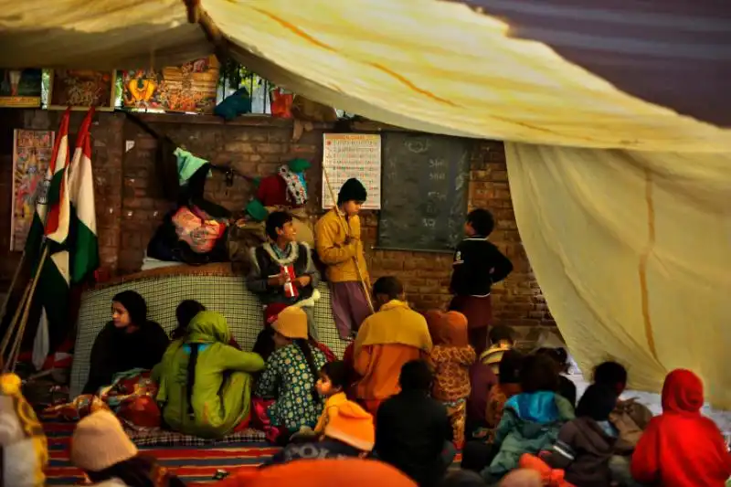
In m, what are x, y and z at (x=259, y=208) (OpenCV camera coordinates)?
(-0.79, -0.26, 6.74)

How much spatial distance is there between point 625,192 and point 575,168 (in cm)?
23

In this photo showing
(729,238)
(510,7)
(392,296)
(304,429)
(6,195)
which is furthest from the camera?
(6,195)

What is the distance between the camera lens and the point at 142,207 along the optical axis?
7.05m

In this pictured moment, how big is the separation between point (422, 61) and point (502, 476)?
184 cm

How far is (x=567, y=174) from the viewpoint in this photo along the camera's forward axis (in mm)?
3830

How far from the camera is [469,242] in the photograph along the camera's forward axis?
6270 mm

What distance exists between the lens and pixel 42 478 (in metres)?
3.02

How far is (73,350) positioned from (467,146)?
3.42m

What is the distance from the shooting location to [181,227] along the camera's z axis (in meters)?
6.60

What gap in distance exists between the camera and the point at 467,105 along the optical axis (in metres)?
3.51

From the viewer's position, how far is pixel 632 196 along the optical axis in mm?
3771

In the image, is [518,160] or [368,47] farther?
[518,160]

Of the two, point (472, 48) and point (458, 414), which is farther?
point (458, 414)

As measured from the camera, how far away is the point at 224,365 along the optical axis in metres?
5.15

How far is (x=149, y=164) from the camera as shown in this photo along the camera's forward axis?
23.1 feet

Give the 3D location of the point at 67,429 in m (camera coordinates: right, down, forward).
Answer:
(-1.73, 1.08, 5.23)

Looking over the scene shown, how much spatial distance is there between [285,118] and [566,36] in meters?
4.28

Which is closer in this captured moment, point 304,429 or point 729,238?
point 729,238

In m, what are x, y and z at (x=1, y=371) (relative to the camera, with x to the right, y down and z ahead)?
(-1.34, 0.47, 3.32)

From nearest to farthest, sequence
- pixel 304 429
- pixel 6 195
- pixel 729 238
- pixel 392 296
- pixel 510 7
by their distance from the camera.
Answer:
pixel 510 7 < pixel 729 238 < pixel 304 429 < pixel 392 296 < pixel 6 195

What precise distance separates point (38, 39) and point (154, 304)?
304 cm

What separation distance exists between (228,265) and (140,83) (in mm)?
1639
